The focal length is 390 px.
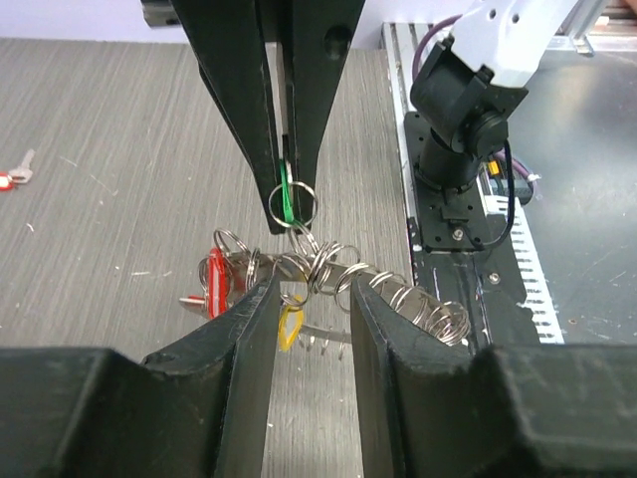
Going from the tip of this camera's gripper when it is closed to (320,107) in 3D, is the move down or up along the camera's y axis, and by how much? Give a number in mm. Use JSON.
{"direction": "up", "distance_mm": 58}

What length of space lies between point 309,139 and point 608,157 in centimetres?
49.6

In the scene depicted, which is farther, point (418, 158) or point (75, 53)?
point (75, 53)

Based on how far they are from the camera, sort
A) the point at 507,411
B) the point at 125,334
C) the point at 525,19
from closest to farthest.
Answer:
the point at 507,411 < the point at 525,19 < the point at 125,334

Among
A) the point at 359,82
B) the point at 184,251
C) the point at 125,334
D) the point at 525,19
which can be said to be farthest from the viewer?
the point at 359,82

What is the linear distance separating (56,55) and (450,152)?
1.861ft

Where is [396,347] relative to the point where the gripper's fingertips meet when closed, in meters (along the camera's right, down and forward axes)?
(0.018, 0.005, -0.069)

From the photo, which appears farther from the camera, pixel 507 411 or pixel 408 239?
pixel 408 239

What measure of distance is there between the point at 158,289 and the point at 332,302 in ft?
0.546

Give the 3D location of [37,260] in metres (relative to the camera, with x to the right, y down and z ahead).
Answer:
(-0.280, 0.020, 0.384)

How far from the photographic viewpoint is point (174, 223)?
0.410 m

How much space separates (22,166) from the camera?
445 millimetres

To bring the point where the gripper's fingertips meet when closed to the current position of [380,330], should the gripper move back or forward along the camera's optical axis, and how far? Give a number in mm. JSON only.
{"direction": "back", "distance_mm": 58}

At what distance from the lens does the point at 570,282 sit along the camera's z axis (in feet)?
1.249

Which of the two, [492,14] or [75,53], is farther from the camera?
[75,53]

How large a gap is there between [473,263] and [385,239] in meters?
0.090

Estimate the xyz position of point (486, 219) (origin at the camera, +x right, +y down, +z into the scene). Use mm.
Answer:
(177, -22, 410)

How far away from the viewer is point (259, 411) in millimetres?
100

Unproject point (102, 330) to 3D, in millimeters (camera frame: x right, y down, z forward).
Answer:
(-196, 81, 349)

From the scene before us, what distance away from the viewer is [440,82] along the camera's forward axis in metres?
0.331

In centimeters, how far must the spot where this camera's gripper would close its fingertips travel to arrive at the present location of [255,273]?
4.8

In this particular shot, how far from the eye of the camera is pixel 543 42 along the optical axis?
29.0cm

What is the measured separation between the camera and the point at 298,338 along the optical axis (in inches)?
13.75

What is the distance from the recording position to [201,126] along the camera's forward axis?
0.485 m

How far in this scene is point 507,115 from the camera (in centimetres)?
33.6

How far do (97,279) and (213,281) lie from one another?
0.249 m

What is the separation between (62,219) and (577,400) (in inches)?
18.92
